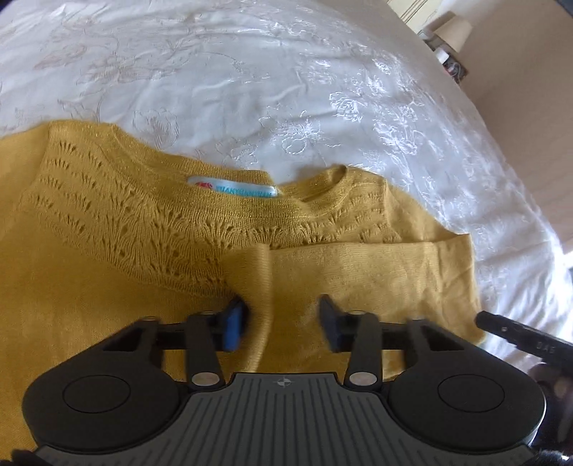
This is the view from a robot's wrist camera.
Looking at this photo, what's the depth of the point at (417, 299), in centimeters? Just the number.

21.1

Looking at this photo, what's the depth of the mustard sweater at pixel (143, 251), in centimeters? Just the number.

13.2

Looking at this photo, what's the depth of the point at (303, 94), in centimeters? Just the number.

25.8

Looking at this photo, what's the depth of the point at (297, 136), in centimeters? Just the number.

22.3

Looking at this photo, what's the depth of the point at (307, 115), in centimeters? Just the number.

24.3

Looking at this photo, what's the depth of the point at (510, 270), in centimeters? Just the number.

30.4

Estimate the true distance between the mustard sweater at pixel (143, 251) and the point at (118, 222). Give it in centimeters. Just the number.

2.3

